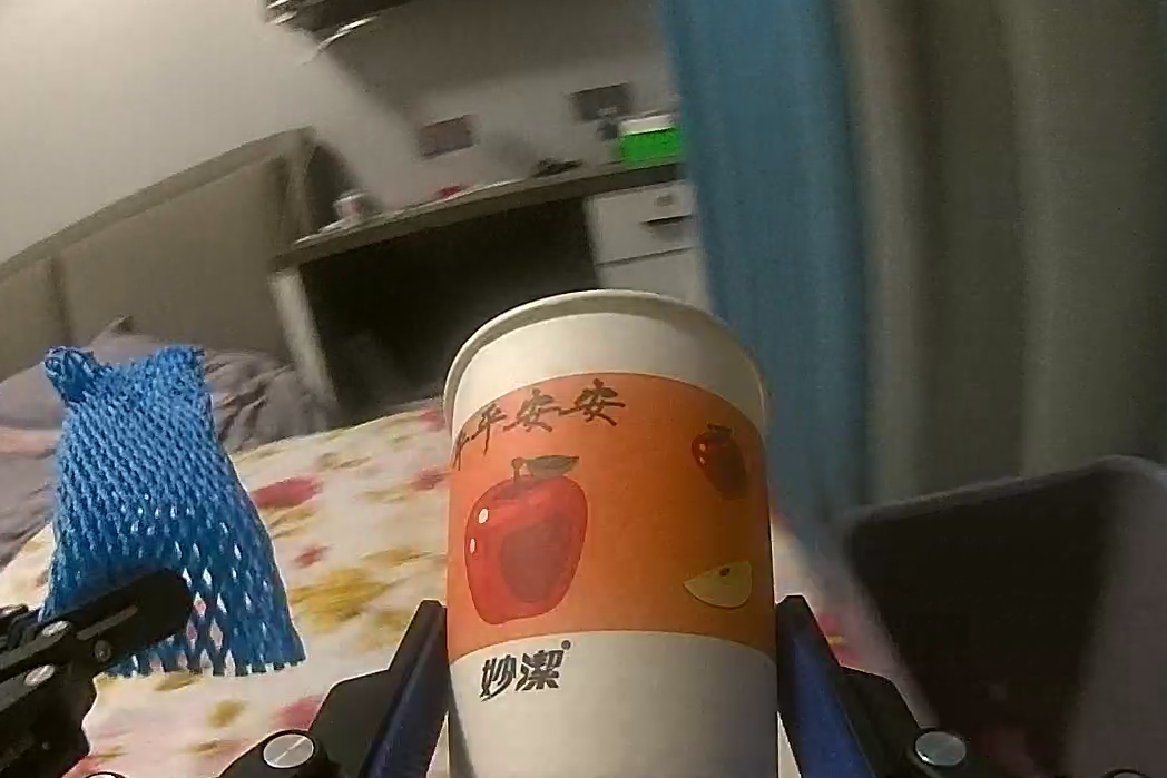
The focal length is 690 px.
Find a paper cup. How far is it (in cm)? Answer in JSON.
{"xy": [610, 548], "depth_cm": 9.8}
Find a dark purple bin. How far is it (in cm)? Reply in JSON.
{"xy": [1117, 614], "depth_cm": 34.6}
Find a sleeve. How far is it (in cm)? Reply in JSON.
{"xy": [154, 503], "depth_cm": 16.3}
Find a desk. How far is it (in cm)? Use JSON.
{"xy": [482, 214], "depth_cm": 135.9}
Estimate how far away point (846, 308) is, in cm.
57.1
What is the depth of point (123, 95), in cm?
155.7
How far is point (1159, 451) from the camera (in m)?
0.322
